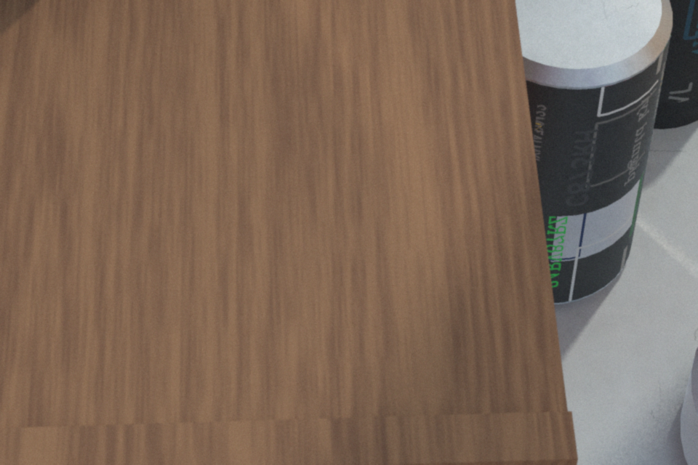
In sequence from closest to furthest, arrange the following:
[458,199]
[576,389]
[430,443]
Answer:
[430,443], [458,199], [576,389]

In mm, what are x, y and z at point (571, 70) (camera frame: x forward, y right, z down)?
(639, 69, -50)

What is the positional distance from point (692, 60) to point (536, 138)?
0.400 ft

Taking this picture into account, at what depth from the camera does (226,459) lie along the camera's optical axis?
0.293 metres

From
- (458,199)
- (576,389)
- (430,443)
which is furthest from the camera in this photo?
(576,389)

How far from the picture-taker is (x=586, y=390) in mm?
711

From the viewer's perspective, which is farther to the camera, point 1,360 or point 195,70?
point 195,70

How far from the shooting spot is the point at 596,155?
667 mm

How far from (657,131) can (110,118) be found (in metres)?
0.479

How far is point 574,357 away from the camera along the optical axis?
720 millimetres

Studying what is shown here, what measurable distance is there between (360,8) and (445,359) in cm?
7.4

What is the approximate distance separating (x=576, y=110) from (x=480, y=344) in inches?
13.77

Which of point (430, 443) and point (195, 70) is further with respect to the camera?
point (195, 70)

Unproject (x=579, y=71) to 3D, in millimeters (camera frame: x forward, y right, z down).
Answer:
(639, 72, -50)

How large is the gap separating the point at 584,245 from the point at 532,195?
15.13 inches

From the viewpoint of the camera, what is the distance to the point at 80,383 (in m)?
0.301

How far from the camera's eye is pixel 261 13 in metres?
0.348

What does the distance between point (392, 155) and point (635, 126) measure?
1.147 ft

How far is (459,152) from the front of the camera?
0.329 m

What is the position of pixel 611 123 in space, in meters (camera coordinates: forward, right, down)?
(0.657, 0.084, -0.035)

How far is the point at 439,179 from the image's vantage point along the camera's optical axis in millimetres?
326

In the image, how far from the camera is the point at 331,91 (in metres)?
0.337

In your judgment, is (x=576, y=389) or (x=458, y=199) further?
(x=576, y=389)
